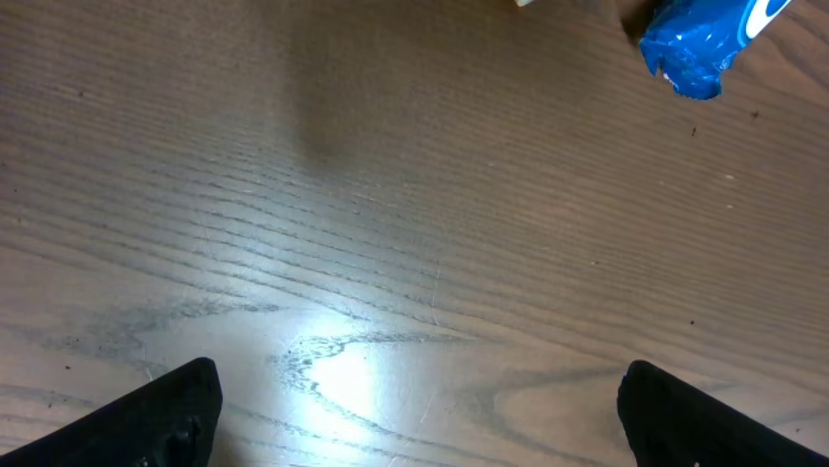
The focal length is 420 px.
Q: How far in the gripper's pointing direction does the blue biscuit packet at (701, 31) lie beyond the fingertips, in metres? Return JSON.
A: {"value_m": 0.133}
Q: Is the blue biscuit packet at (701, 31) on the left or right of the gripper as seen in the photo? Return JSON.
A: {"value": "right"}
